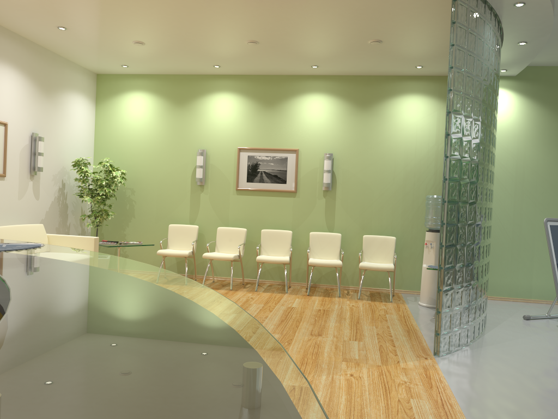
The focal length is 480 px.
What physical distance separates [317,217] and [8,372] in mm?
7188

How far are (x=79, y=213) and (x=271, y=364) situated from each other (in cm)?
801

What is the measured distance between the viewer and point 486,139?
4941 millimetres

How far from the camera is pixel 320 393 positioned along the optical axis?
341cm

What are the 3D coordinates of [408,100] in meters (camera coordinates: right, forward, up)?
(1.99, 7.43, 1.68)

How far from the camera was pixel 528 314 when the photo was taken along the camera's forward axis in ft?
20.8

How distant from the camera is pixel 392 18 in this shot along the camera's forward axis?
5203 mm

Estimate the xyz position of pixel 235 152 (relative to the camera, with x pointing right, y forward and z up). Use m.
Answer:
(-0.71, 7.86, 0.93)

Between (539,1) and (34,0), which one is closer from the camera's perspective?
(539,1)

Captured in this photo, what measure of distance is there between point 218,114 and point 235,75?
70 centimetres

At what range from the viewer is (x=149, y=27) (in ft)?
19.0

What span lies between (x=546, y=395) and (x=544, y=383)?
0.95 feet

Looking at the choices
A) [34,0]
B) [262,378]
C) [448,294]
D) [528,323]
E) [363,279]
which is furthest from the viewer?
[363,279]

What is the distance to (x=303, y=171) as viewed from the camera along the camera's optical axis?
7.69 m

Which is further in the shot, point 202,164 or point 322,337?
point 202,164

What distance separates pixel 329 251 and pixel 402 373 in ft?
11.8

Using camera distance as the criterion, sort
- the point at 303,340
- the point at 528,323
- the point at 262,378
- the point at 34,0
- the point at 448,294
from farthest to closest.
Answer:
1. the point at 528,323
2. the point at 34,0
3. the point at 303,340
4. the point at 448,294
5. the point at 262,378

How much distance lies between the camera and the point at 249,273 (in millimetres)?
7847

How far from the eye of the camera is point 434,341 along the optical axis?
16.0 feet

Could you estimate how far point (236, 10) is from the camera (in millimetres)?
5159

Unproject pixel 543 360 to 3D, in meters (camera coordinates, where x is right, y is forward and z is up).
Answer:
(2.40, 4.40, -1.37)

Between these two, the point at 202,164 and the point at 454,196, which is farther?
the point at 202,164

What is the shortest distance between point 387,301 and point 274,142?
9.92 ft
